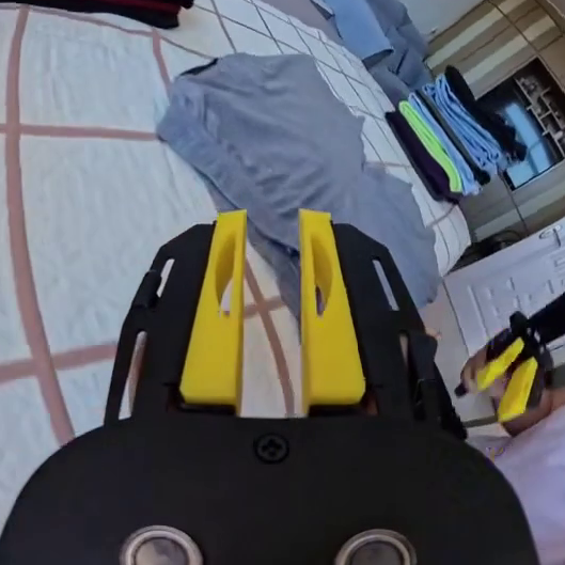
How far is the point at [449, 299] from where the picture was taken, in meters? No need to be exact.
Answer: 2.5 m.
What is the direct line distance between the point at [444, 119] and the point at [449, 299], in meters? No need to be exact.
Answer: 2.1 m.
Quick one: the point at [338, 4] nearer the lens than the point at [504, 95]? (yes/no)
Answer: Yes.
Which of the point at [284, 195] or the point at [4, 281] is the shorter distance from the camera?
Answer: The point at [4, 281].
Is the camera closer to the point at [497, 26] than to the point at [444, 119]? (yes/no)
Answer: No.
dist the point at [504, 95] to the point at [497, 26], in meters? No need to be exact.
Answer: 0.9 m.
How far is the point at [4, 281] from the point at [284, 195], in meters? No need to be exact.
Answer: 0.3 m.
